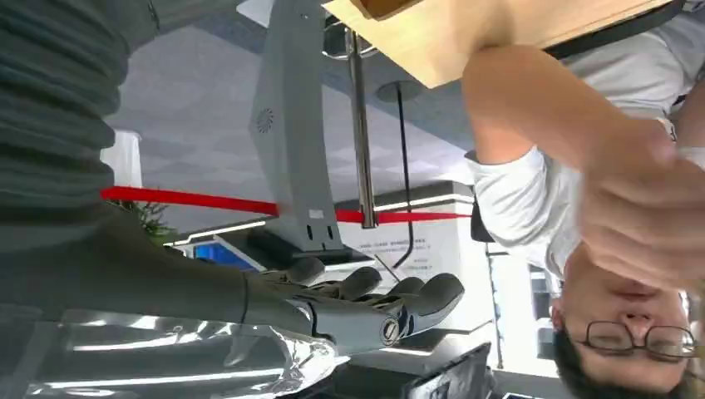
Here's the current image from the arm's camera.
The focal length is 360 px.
Q: Can you tell if the spot at (495, 253) is more than 3 m away from the camera? Write 1 for yes and 0 for no.
A: 1
Q: Need to know the nearer one: the spot at (603, 56) or the spot at (443, 198).
A: The spot at (603, 56).
Q: Identify the one closer to the camera: the spot at (365, 180) or the spot at (639, 59).
A: The spot at (639, 59).
Q: Guess how far the spot at (625, 58) is from the lens.
A: Approximately 0.613 m.
Q: Less than 1.3 m from the camera: is that where the spot at (550, 240) is? Write 1 for yes and 0 for no.
A: 1
Q: I'm wondering how far the spot at (365, 180) is from the spot at (625, 58).
A: Approximately 1.043 m.
